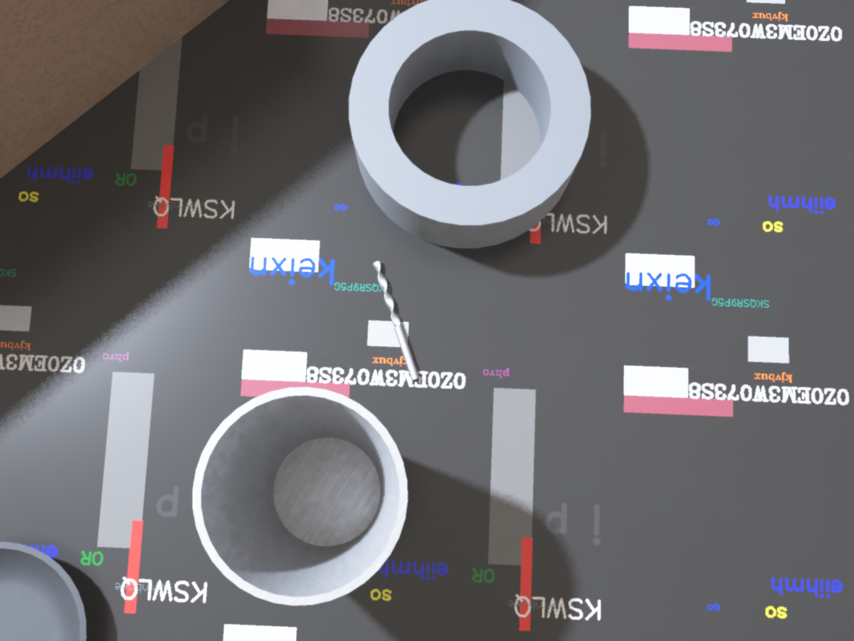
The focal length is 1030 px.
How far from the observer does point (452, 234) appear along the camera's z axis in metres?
0.494

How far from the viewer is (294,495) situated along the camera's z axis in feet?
1.635

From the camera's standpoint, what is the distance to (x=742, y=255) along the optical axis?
0.520m

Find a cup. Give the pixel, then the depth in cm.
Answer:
[299, 496], 49.8 cm

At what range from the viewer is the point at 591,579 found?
49.6cm

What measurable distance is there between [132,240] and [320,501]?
0.162 meters

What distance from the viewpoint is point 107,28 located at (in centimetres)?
48.5

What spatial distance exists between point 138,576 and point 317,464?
3.97 inches

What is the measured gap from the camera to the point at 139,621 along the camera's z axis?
0.494 m

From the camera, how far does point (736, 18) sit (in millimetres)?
539

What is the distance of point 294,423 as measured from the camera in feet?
1.495

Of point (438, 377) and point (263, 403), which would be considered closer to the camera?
point (263, 403)

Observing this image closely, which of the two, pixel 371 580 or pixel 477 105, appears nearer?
pixel 371 580

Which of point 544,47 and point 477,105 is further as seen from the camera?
point 477,105

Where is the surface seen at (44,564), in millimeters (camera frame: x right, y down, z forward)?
(-179, 114, 484)

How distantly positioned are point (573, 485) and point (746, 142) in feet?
0.644

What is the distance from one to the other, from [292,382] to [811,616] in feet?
0.898

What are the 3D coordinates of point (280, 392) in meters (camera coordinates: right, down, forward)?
(-0.057, 0.028, 0.403)
